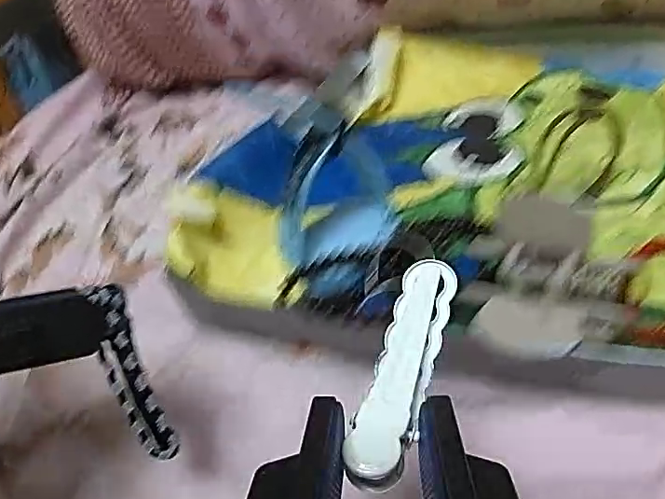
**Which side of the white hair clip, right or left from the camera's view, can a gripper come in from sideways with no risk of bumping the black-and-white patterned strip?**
right

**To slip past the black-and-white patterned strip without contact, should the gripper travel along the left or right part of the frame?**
right

